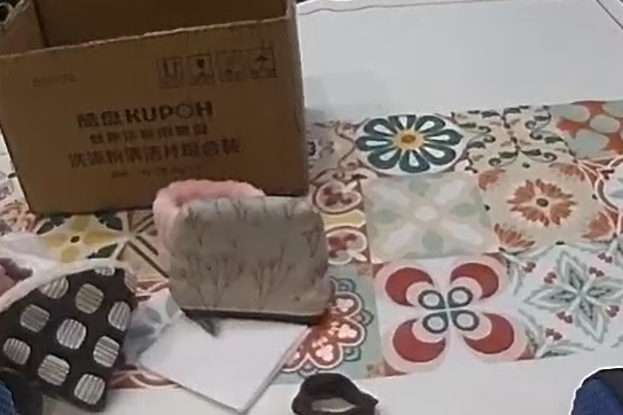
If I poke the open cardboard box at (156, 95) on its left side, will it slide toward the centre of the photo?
Yes
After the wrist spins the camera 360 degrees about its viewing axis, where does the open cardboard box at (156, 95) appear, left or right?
Left
